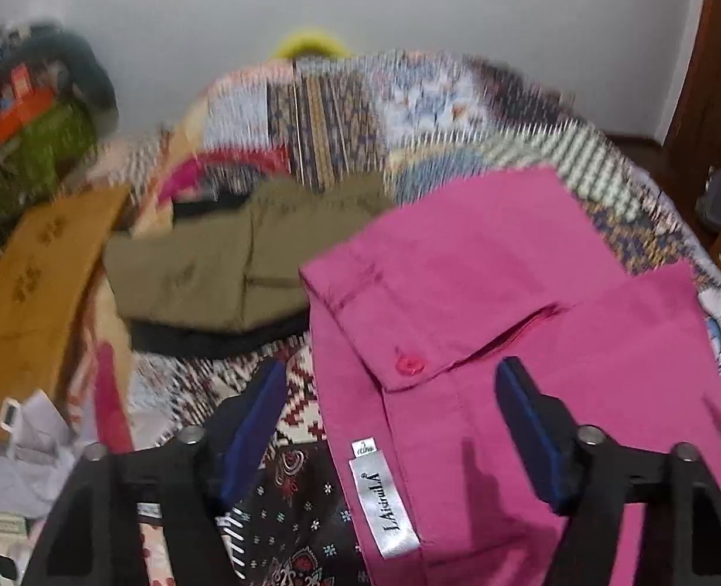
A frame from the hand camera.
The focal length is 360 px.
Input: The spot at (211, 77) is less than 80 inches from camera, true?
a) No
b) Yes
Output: b
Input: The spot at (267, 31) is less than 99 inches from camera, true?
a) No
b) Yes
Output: b
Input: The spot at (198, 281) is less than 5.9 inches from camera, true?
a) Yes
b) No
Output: b
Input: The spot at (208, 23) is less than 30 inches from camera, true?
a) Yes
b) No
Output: b
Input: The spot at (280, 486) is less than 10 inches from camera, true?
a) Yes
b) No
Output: a
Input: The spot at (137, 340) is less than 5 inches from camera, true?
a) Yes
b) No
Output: b
